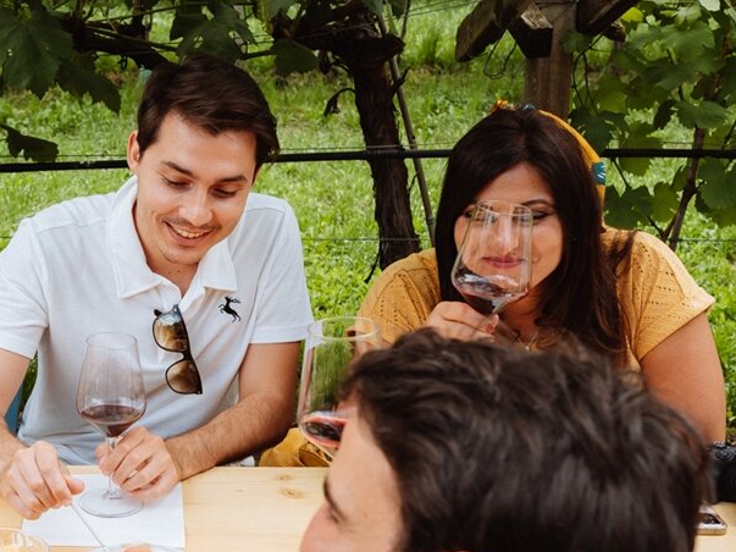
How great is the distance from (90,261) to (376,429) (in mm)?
1518

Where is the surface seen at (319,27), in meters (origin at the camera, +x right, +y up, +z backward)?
(-0.13, 0.64, -3.68)

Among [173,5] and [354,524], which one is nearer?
[354,524]

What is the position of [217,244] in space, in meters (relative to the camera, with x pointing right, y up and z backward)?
(-0.30, 0.06, -2.79)

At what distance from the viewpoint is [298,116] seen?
8264mm

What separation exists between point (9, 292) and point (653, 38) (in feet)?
5.78

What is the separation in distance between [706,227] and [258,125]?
491 cm

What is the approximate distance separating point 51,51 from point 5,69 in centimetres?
11

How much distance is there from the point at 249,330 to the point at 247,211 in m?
0.26

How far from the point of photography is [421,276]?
9.02 ft

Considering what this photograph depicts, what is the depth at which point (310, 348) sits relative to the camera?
6.17 ft

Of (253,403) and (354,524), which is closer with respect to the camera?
(354,524)

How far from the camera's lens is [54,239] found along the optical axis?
2725 millimetres

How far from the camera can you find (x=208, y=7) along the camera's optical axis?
3279 millimetres

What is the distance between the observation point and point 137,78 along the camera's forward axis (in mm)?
8017

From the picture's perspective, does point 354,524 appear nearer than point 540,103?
Yes

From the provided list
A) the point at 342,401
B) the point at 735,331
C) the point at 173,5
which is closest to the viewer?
the point at 342,401

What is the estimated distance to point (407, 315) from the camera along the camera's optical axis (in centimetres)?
270

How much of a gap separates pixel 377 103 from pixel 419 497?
106 inches

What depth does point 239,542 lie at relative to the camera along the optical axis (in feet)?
6.73

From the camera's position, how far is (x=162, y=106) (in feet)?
8.61

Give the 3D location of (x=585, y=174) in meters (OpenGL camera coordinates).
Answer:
(0.36, 0.18, -2.57)

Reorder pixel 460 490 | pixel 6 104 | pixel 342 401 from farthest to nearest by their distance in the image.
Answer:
pixel 6 104 → pixel 342 401 → pixel 460 490
